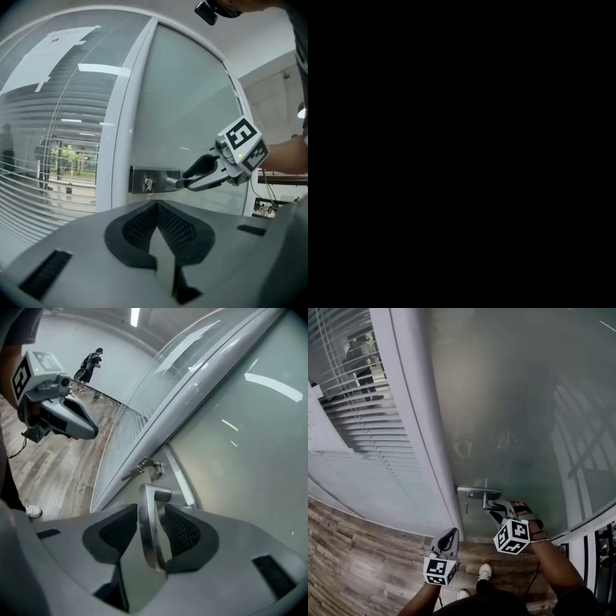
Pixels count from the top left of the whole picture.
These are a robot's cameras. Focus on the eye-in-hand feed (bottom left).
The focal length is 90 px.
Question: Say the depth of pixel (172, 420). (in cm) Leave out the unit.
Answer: 20.1

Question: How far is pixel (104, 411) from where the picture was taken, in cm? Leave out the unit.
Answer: 225.5

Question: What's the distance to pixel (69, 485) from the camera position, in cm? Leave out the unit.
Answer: 74.9

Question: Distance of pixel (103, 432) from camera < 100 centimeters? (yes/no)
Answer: no

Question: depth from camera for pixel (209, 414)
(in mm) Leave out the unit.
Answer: 165

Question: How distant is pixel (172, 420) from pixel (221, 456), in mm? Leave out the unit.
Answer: 130

